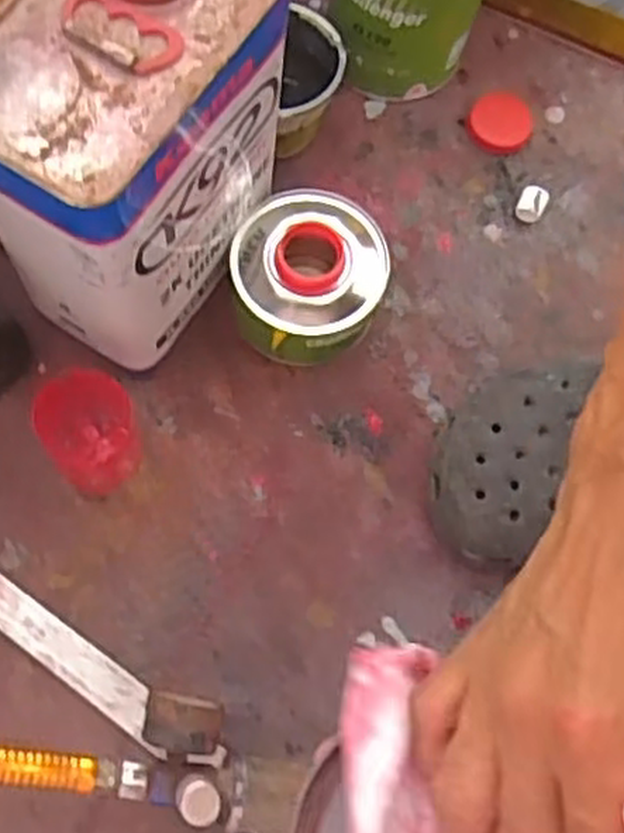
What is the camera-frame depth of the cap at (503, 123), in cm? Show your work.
Opposite edges: (465, 123), (534, 123)
True size parallel to the image plane ~ 5.2 cm
Size in pixels = 534 - 465 = 69 px
Focal length ~ 910 px
Distance = focal length * true size / size in pixels = 910 * 5.2 / 69 = 68.6 cm
